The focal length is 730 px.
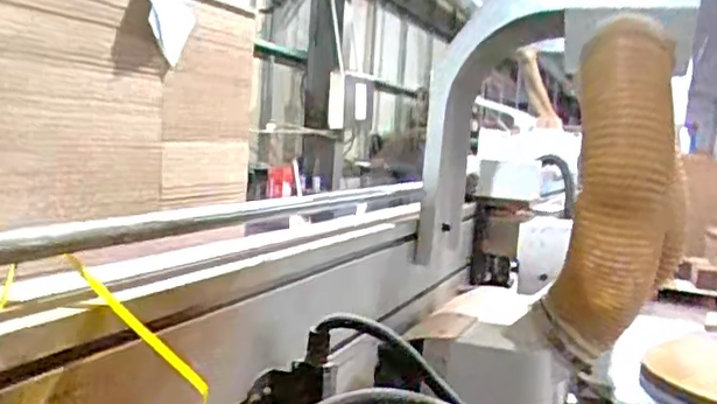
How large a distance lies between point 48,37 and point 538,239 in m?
1.093

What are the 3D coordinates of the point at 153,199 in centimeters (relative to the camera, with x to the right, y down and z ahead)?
(-60.1, -0.8, 212.1)

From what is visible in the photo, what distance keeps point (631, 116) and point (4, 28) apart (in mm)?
1207

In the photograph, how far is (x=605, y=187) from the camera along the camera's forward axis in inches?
34.87

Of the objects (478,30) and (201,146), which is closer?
(478,30)

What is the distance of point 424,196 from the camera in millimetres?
1068

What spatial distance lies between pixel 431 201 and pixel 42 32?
956 millimetres

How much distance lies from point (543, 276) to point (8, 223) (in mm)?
1070

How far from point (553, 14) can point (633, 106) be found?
0.205 m

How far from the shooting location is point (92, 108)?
67.27 inches

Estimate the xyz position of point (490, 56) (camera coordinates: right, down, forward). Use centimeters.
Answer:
(18.5, -20.3, 101.9)

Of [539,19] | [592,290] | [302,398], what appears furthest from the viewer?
[539,19]

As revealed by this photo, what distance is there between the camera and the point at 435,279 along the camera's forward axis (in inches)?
48.02

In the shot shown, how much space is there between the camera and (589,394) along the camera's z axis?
122.3cm

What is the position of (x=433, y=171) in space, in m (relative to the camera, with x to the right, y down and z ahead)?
(0.108, -0.045, 1.052)

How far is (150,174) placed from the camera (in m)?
2.013

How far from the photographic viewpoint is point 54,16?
5.021 ft

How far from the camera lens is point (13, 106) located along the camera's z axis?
4.897ft

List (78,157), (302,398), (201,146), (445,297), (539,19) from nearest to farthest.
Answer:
1. (302,398)
2. (539,19)
3. (445,297)
4. (78,157)
5. (201,146)

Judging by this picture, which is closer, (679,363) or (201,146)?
(679,363)

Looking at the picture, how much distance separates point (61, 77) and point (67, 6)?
160 millimetres

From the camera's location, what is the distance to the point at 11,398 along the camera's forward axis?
355 mm

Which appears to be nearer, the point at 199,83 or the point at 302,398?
the point at 302,398
